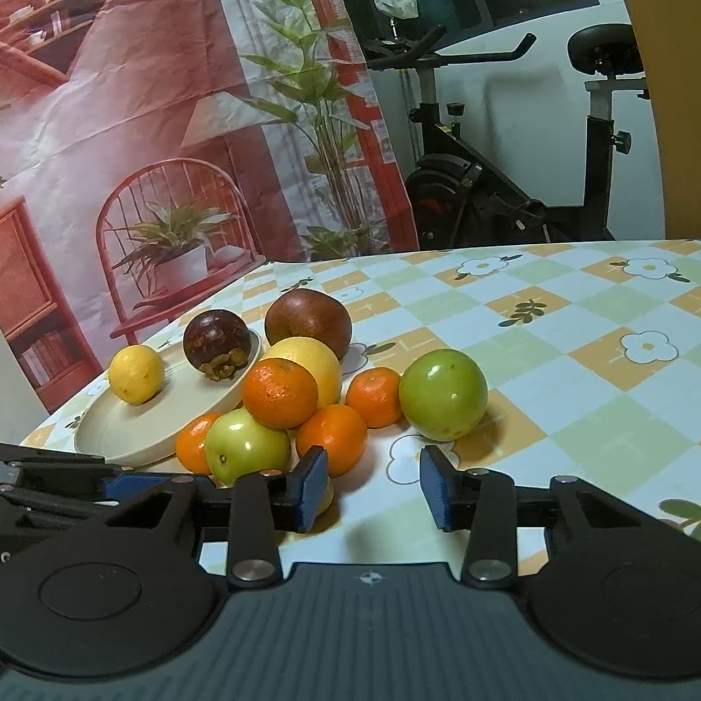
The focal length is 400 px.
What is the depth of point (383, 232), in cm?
120.8
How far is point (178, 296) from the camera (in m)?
0.945
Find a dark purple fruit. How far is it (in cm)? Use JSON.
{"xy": [216, 342], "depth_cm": 31.8}
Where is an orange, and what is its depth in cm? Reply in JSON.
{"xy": [336, 427], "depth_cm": 19.5}
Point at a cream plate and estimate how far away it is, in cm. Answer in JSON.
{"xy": [135, 437], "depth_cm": 29.6}
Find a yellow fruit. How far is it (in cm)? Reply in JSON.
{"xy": [135, 373], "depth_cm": 32.4}
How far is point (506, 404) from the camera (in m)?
0.218
